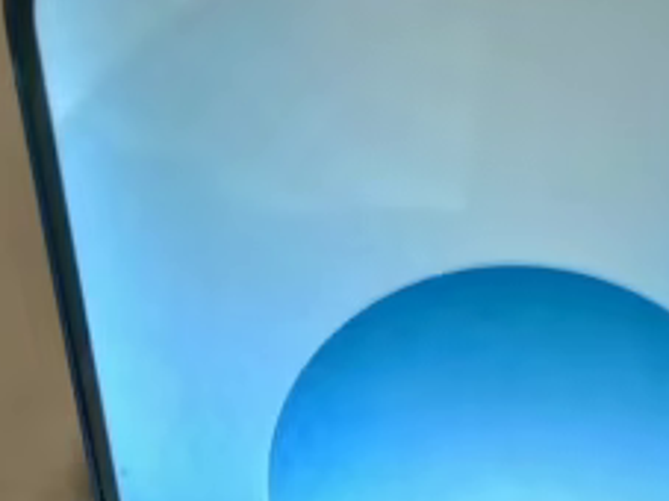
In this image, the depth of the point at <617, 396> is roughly 7.6 cm.
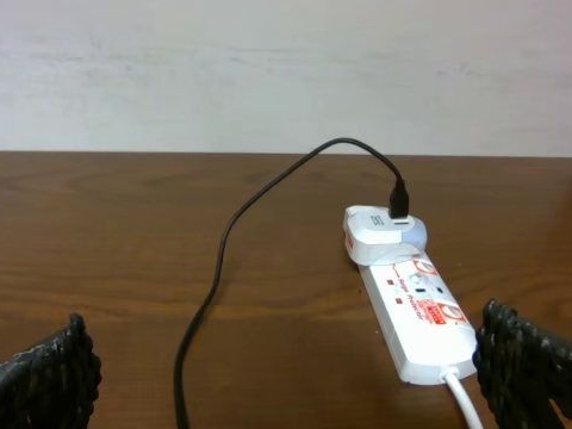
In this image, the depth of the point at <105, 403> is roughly 25.2 cm.
